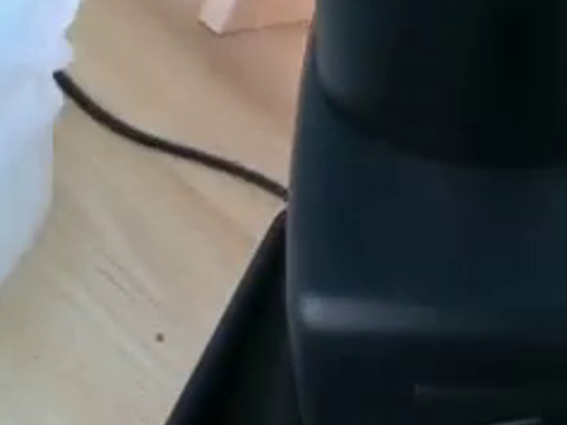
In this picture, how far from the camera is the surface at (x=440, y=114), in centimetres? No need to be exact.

7 centimetres

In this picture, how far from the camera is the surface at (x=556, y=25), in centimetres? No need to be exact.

6 centimetres

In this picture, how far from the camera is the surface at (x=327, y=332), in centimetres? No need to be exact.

6 centimetres

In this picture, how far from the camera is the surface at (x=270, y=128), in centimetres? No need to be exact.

44 centimetres

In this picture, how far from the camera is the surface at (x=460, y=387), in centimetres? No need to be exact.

6 centimetres

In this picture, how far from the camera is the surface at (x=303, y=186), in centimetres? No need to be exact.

7 centimetres

